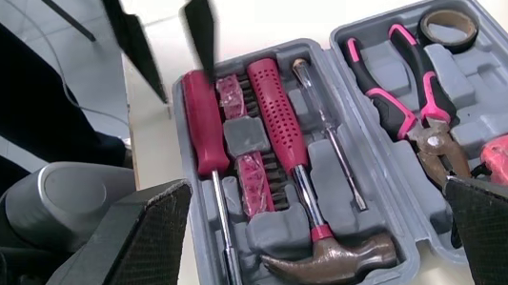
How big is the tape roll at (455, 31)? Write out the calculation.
True span ~ 4.4 cm
Opposite edges: (419, 21), (476, 38)
Span in pixels = sqrt((476 - 419)**2 + (38 - 21)**2) = 59 px
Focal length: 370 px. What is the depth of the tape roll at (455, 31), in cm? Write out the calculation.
Distance from the camera = focal length * true span / span in pixels = 370 * 4.4 / 59 = 27.6 cm
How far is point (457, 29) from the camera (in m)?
0.291
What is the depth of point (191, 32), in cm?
23.0
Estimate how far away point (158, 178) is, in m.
0.276
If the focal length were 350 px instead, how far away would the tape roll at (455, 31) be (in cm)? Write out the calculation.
Distance from the camera = focal length * true span / span in pixels = 350 * 4.4 / 59 = 26.1 cm
